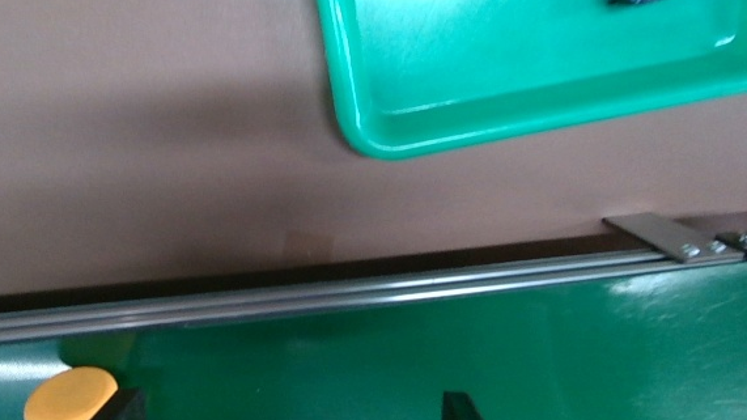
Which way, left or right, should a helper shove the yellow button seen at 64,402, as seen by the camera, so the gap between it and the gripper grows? left
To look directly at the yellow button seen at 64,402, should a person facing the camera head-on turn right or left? right
